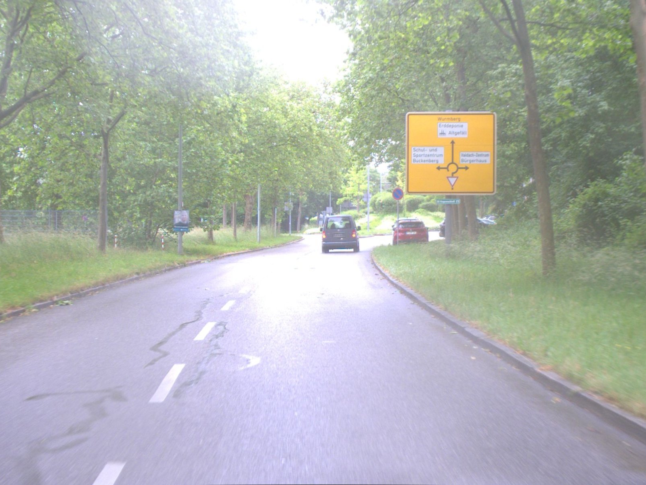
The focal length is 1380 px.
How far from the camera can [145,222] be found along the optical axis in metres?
72.8

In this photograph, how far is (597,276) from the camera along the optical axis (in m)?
24.6

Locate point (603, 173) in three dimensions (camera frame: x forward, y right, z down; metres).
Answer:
(38.90, 7.87, -1.91)

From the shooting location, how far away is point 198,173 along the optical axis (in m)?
58.9

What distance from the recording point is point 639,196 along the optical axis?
33307mm

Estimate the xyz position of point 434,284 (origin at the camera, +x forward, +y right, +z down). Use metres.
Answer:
(28.60, 2.31, 0.86)

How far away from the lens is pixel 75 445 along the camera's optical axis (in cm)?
968

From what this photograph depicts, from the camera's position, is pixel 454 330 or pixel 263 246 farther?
pixel 263 246

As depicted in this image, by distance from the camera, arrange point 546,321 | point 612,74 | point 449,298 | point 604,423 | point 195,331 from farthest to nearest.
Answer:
point 612,74
point 449,298
point 195,331
point 546,321
point 604,423

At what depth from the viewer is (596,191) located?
33.6m

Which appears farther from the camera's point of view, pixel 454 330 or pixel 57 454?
pixel 454 330

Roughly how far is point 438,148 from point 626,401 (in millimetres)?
31788

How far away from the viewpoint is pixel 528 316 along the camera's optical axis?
19353 mm

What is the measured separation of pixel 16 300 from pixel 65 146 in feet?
110

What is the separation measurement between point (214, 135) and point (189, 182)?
32.3ft

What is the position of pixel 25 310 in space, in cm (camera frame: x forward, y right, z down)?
(2344, -505, 115)

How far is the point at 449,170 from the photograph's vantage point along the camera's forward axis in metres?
42.5

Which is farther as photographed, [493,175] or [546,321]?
[493,175]

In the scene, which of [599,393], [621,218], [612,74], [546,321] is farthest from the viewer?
[612,74]

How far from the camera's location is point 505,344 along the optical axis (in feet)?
55.1

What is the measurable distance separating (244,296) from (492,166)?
52.2 ft

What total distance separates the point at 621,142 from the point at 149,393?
28.1m

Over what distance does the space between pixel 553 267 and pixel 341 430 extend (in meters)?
19.5
